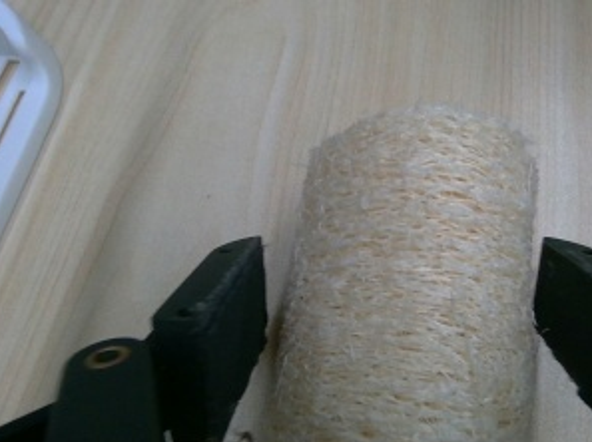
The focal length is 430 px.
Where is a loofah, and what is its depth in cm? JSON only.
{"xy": [401, 399], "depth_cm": 6.2}
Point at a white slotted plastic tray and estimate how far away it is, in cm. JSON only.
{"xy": [0, 66], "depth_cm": 13.8}
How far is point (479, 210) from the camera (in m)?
0.072
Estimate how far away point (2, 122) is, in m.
0.131
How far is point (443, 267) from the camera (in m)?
0.068
